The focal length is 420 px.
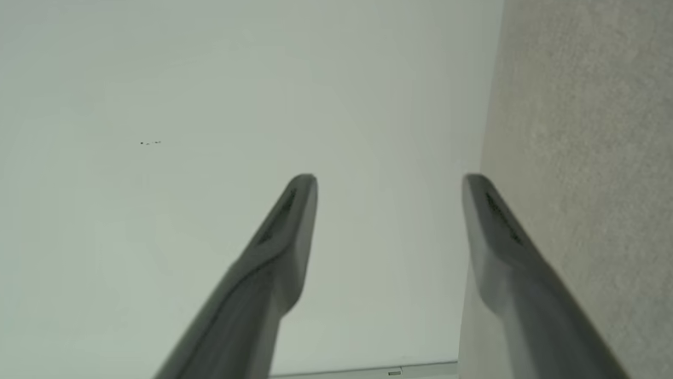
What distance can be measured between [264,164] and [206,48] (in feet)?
0.672

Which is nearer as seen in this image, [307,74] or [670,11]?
[670,11]

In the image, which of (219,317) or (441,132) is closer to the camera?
(219,317)

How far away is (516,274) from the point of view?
7.7 cm

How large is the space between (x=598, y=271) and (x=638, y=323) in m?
0.032

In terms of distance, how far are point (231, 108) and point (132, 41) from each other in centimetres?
16.1

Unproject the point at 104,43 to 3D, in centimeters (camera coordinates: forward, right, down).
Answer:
(60.9, -32.8, -20.8)

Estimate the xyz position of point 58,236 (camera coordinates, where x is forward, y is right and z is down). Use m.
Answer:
(0.815, -0.508, 0.084)

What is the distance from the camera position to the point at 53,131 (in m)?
0.693

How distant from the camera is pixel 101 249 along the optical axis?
83.3 cm

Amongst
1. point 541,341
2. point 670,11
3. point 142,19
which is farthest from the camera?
point 142,19

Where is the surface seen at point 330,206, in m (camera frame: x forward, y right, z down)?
(0.761, -0.010, 0.029)

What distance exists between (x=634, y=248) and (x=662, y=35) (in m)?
0.089

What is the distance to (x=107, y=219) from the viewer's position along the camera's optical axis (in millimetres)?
791

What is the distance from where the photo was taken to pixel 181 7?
0.577 meters

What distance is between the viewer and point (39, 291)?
0.905 meters

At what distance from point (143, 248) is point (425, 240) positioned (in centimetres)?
53.4

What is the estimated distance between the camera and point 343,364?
1038 millimetres

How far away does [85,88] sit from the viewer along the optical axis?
649 mm

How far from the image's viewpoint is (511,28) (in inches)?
11.82

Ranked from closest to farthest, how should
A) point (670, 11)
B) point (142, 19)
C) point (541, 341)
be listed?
point (541, 341), point (670, 11), point (142, 19)

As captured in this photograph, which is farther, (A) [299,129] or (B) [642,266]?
(A) [299,129]

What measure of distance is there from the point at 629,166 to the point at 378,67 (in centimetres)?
48.3
